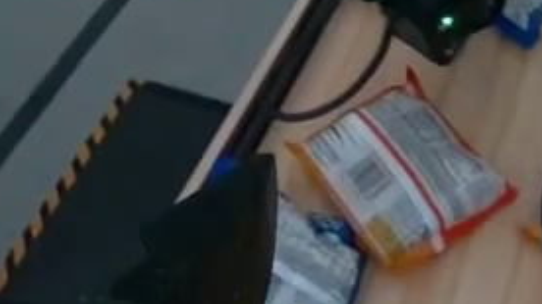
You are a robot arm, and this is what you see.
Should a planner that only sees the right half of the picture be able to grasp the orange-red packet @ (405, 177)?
yes
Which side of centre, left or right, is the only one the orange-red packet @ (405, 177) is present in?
right
